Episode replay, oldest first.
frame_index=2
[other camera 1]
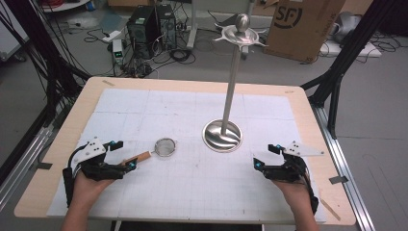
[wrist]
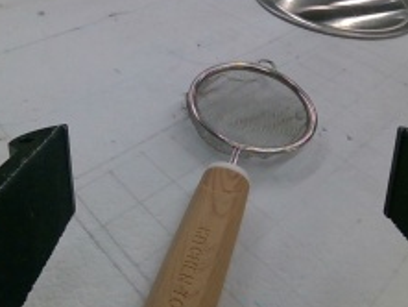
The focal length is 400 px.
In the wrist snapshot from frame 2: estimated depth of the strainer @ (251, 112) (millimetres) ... 238
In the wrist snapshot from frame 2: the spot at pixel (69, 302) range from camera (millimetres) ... 148
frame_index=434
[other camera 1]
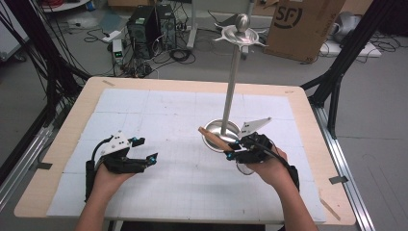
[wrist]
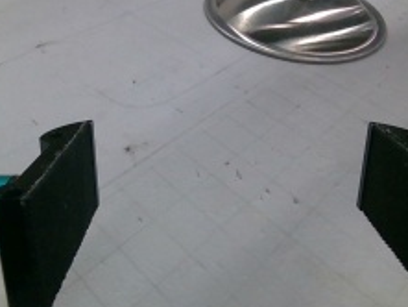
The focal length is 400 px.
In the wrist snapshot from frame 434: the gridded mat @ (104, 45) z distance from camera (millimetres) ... 280
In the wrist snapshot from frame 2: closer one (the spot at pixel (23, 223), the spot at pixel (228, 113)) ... spot at pixel (23, 223)
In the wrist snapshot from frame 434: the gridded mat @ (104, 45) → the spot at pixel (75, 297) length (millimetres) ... 182
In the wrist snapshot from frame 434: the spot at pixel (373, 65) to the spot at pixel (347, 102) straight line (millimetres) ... 55
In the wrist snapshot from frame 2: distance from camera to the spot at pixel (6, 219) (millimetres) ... 66
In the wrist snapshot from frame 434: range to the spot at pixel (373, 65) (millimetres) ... 290
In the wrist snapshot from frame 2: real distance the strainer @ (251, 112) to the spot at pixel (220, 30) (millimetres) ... 101
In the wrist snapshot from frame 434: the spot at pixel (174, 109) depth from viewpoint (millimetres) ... 239
